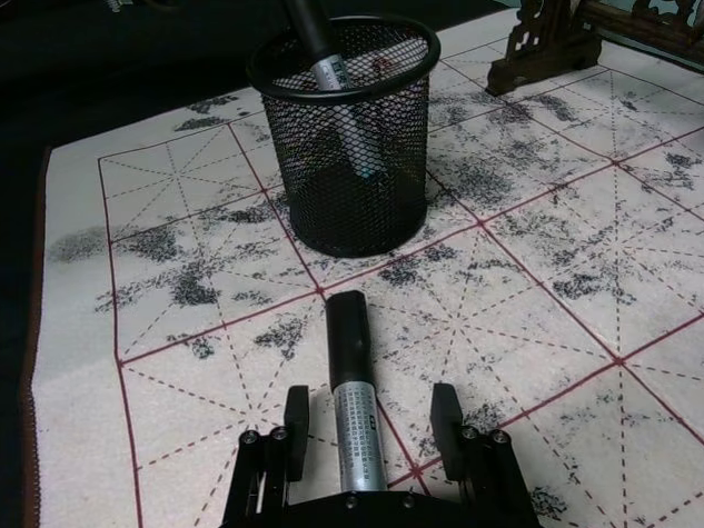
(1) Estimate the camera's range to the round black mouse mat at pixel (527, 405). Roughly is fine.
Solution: No round black mouse mat visible.
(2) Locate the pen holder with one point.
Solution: (365, 187)
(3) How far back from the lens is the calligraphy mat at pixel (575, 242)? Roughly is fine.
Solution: Approximately 23 centimeters.
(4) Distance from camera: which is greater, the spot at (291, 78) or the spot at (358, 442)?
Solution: The spot at (291, 78).
